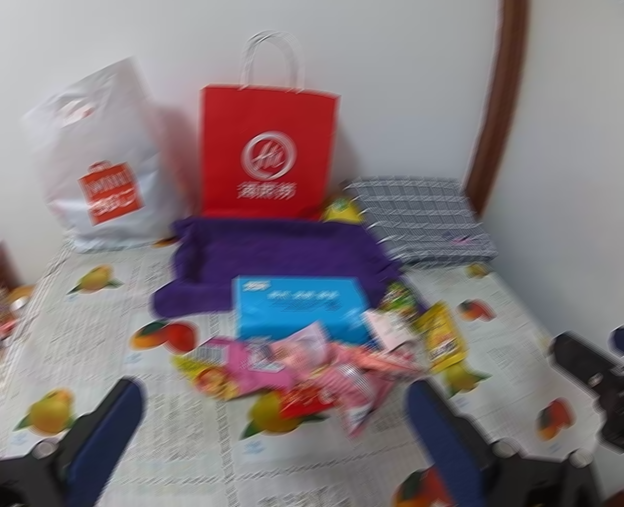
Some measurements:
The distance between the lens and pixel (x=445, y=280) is 0.563 meters.
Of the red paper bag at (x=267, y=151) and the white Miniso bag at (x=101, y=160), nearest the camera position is the white Miniso bag.
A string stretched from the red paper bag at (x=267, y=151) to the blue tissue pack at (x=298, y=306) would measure 0.293 meters.
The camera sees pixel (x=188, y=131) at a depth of 0.546 meters.
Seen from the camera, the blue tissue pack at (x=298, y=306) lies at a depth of 0.342 meters.
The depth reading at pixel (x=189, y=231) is 0.493 meters.
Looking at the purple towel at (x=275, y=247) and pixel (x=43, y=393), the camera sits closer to pixel (x=43, y=393).
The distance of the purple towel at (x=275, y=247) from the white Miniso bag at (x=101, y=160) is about 0.329 meters.
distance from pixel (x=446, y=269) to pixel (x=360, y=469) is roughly 0.462 meters
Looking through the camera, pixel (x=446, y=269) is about 0.605 meters away.
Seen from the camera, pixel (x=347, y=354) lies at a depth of 0.292 meters.
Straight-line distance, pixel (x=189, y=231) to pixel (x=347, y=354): 0.339 meters.
